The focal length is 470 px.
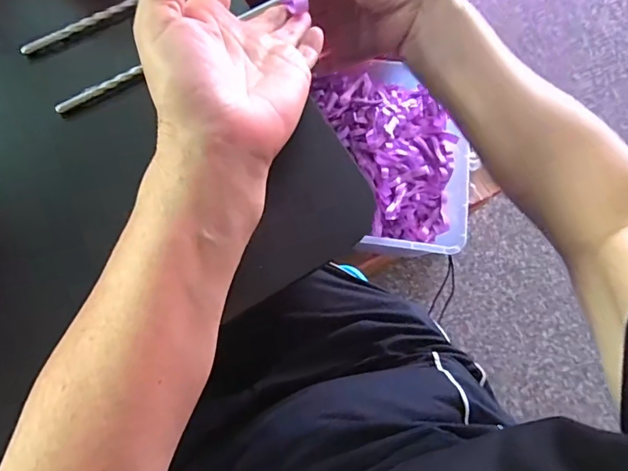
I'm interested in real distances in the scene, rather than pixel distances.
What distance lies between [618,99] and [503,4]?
0.394 m

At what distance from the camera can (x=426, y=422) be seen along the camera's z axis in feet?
1.245

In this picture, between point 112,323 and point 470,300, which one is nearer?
point 112,323

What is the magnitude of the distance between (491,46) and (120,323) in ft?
1.084

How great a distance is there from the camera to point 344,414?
1.266ft

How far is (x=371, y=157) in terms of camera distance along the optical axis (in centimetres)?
68.2

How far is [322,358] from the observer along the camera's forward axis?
1.534ft

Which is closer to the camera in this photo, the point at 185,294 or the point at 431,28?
the point at 185,294

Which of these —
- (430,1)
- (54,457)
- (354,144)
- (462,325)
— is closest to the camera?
(54,457)

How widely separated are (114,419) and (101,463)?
0.020 meters

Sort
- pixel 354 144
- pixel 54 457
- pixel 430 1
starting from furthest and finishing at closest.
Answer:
pixel 354 144, pixel 430 1, pixel 54 457

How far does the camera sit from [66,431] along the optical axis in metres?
0.202

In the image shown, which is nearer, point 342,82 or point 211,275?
point 211,275

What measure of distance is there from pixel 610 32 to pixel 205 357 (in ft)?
4.961

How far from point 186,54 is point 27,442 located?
0.611 ft

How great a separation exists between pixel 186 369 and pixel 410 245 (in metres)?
0.468

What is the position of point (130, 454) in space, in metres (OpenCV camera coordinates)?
(-0.085, 0.101, 0.214)

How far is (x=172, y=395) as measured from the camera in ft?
0.748

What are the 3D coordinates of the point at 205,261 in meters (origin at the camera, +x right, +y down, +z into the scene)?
(-0.053, 0.013, 0.226)

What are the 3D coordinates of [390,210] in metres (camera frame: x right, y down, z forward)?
(0.103, -0.033, 0.654)

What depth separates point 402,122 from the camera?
2.328ft

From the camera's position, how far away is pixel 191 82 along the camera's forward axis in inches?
8.35

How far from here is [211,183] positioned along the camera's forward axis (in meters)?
0.219
